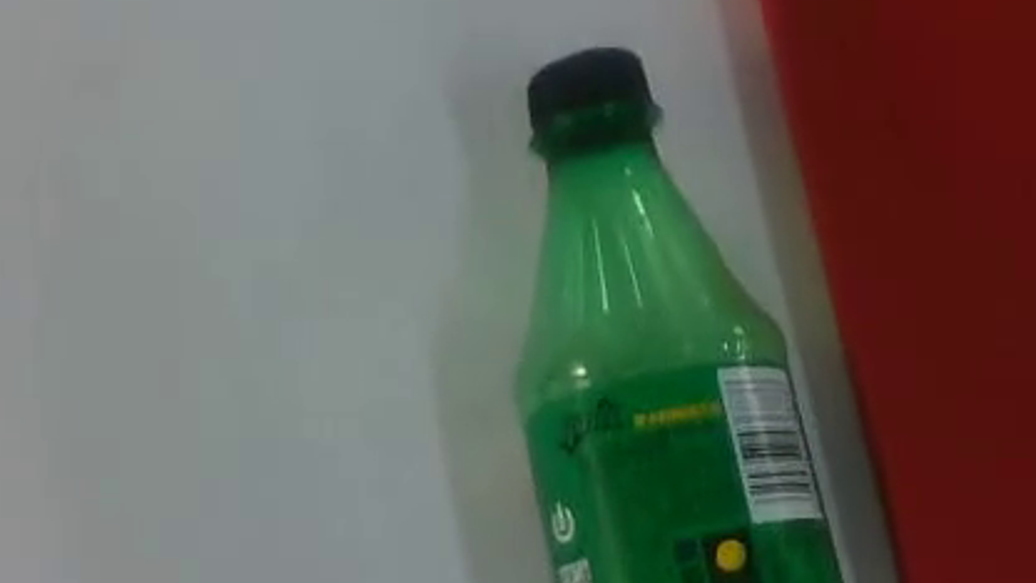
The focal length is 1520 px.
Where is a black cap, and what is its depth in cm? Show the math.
Pixel: (591, 85)
Opposite edges: (529, 97), (646, 84)
Size in the image = sqrt((646 - 529)^2 + (97 - 84)^2) = 118 px
Actual size: about 2.7 cm
Distance from the camera = focal length * actual size / size in the image = 1520 * 2.7 / 118 = 34.8 cm
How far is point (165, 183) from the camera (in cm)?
38.9
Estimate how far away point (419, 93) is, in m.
0.401
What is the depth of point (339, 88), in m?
0.400
